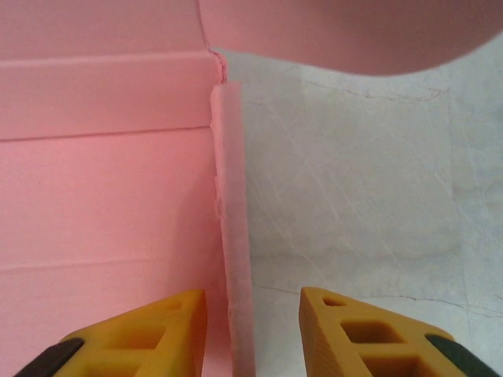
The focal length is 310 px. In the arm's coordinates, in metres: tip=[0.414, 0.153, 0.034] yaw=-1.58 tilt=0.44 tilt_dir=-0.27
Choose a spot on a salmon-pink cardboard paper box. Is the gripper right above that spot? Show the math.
Salmon-pink cardboard paper box: pixel (122, 200)
Where the gripper would land: (252, 305)
Gap right in the picture ~ -0.042 m
Gap up in the picture ~ 0.032 m
Picture right, in the arm's axes = (cos(yaw), sin(yaw)) = (cos(-1.58), sin(-1.58)) = (-0.009, -1.000)
Picture up, in the arm's axes = (-sin(yaw), cos(yaw)) = (1.000, -0.009)
Move = gap right * picture right + gap up * picture up = -0.042 * (-0.009, -1.000) + 0.032 * (1.000, -0.009) = (0.032, 0.042) m
New position = tip + move = (0.414, 0.153) + (0.032, 0.042) = (0.446, 0.195) m
Distance to move = sqrt(0.032**2 + 0.042**2) = 0.053 m
Lined up (within 0.02 m)? 0.053 >= 0.02, so no
